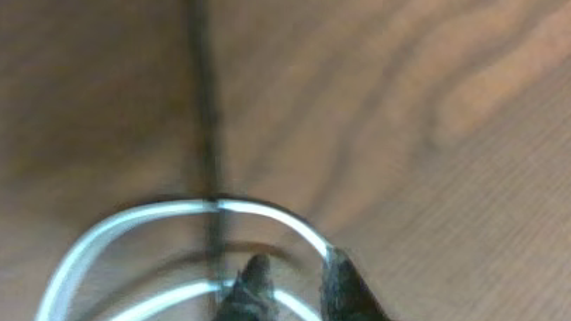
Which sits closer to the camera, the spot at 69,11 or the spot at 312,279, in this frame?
The spot at 69,11, by the look of it.
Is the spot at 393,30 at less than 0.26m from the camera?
Yes
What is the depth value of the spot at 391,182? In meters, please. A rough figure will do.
About 0.17m.
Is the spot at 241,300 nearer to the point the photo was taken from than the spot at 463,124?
Yes
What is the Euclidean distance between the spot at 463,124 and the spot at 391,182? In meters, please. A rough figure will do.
0.04m or so.
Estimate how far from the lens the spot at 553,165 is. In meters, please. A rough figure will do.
0.19m or so.
